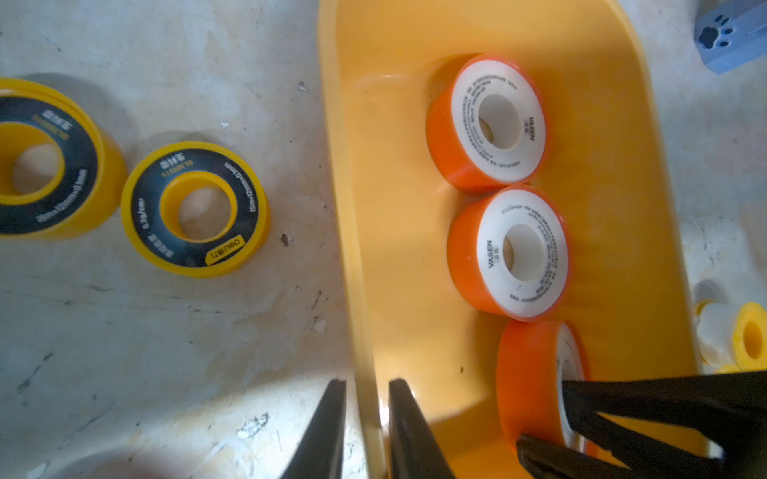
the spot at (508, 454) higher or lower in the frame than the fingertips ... lower
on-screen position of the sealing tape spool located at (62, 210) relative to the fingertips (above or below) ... above
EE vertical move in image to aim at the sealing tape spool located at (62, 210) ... up
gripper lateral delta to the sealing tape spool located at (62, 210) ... left: 11.9 centimeters
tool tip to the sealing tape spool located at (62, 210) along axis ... 3.4 centimeters
